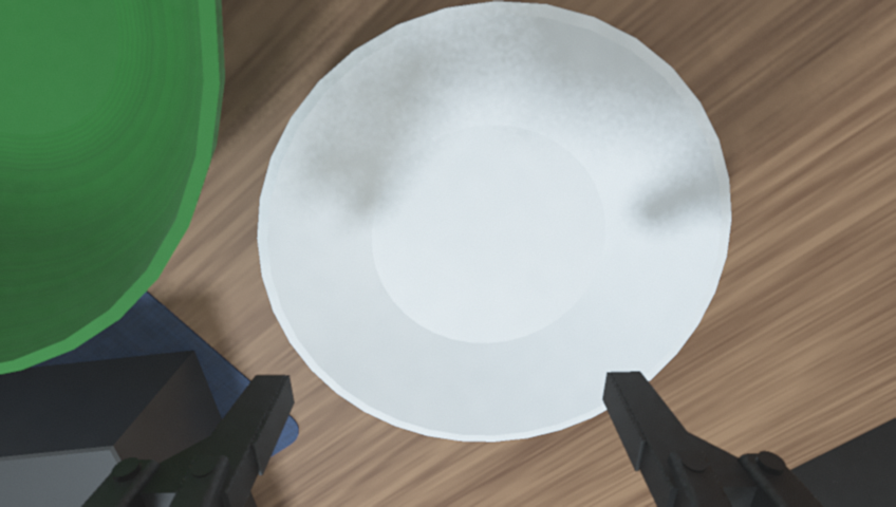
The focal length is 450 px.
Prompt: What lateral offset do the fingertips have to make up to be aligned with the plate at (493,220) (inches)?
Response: About 0.7 inches right, I think.

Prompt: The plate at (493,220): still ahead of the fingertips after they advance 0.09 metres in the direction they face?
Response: nope

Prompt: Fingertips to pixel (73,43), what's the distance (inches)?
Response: Roughly 5.9 inches.

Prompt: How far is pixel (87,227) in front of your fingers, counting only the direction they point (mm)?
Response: Something like 36 millimetres.

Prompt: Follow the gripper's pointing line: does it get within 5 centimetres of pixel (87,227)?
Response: nope

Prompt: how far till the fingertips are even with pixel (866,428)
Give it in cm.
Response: Pixel (866,428) is 6.3 centimetres ahead.

